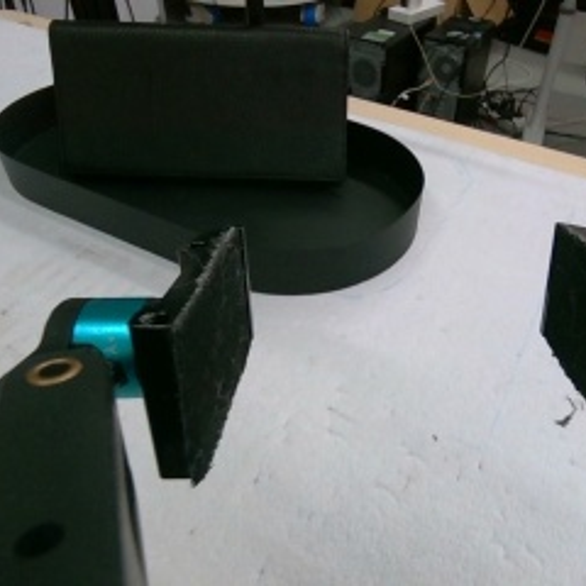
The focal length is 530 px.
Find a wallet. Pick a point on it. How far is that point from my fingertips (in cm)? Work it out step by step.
Where the fingertips would meet: pixel (398, 333), depth ≈ 11.2 cm
Wallet: pixel (194, 101), depth ≈ 33.2 cm
Ahead = object depth − fingertip depth = 33.2 − 11.2 = 22.0 cm
Right of the fingertips ≈ -11.0 cm
Down from the fingertips ≈ -12.9 cm
Distance = √(ahead² + right² + down²) = √(22.0² + (-11.0)² + (-12.9)²) = 27.8 cm
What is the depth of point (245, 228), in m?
0.319
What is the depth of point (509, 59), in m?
2.342
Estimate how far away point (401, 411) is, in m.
0.226
